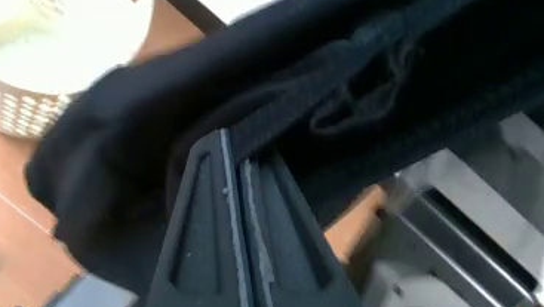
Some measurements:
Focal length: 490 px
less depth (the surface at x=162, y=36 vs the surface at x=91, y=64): surface at x=91, y=64
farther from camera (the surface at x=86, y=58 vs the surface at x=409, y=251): surface at x=86, y=58
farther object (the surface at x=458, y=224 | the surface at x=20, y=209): surface at x=20, y=209
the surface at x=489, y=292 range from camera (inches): 18.4
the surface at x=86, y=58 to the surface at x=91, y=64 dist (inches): 0.9
